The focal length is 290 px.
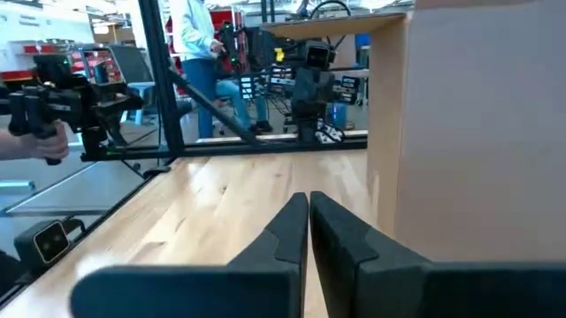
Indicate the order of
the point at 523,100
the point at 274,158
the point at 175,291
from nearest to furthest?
the point at 175,291 → the point at 523,100 → the point at 274,158

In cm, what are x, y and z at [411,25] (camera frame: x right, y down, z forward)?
(11.1, -11.6, 24.4)

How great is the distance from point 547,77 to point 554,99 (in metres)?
0.020

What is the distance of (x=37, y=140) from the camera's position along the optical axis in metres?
0.531

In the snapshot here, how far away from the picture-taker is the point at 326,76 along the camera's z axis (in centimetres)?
56.6

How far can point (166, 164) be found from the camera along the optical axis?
2.422 ft

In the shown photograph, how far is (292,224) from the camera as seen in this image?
0.077 metres

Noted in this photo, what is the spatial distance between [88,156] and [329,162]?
24.95 inches

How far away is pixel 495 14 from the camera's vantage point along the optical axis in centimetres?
23.0

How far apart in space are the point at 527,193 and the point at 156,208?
1.735 feet

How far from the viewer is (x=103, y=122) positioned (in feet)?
2.255

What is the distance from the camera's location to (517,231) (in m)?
0.284

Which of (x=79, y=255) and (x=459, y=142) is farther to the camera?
(x=79, y=255)

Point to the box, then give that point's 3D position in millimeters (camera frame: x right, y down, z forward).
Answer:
(478, 132), at (180, -25, 261)

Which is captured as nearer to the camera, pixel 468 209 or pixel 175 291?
pixel 175 291

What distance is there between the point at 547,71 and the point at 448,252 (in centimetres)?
18.8

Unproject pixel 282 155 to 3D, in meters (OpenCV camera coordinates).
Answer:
(0.001, -0.014, 0.746)

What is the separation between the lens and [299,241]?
0.223 ft
